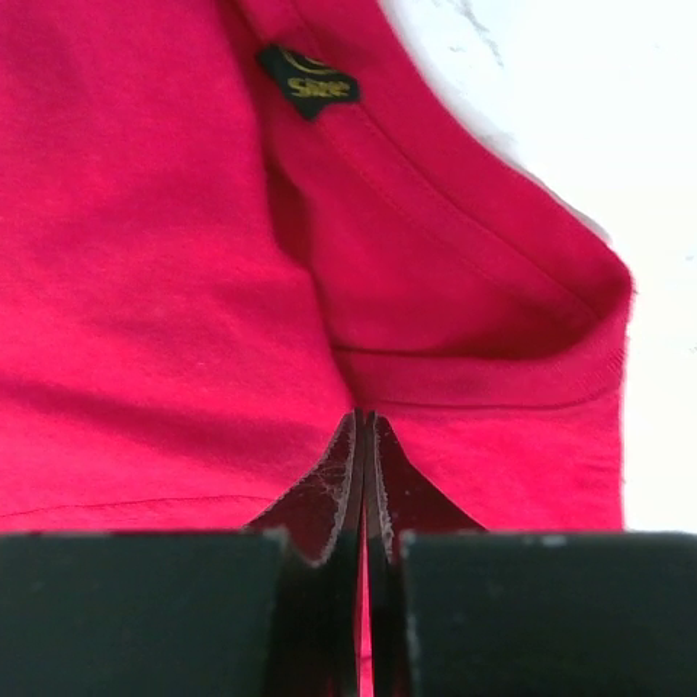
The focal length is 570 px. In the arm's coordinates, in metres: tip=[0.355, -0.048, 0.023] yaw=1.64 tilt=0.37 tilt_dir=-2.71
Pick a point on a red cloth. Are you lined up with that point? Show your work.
Red cloth: at (169, 272)
Spot straight below the gripper: (368, 410)
Gap right in the image: about -0.048 m
Gap up in the image: about 0.040 m
Image right, in the arm's axes = (cos(yaw), sin(yaw)) = (cos(1.64), sin(1.64)) = (-0.069, 0.998)
Image up, in the arm's axes = (-sin(yaw), cos(yaw)) = (-0.998, -0.069)
Move = gap right * image right + gap up * image up = -0.048 * (-0.069, 0.998) + 0.040 * (-0.998, -0.069) = (-0.037, -0.051) m
Goal = tip + move = (0.355, -0.048) + (-0.037, -0.051) = (0.318, -0.099) m
Length of the move = sqrt((-0.037)^2 + (-0.051)^2) = 0.063 m
Lined up (within 0.02 m)? 0.063 >= 0.02, so no
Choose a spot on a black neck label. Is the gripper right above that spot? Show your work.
Black neck label: at (311, 86)
Spot straight below the gripper: (368, 410)
Gap right in the image: about -0.011 m
Gap up in the image: about 0.082 m
Image right, in the arm's axes = (cos(yaw), sin(yaw)) = (cos(1.64), sin(1.64)) = (-0.069, 0.998)
Image up, in the arm's axes = (-sin(yaw), cos(yaw)) = (-0.998, -0.069)
Move = gap right * image right + gap up * image up = -0.011 * (-0.069, 0.998) + 0.082 * (-0.998, -0.069) = (-0.081, -0.017) m
Goal = tip + move = (0.355, -0.048) + (-0.081, -0.017) = (0.274, -0.065) m
Length of the move = sqrt((-0.081)^2 + (-0.017)^2) = 0.083 m
Lined up (within 0.02 m)? 0.083 >= 0.02, so no
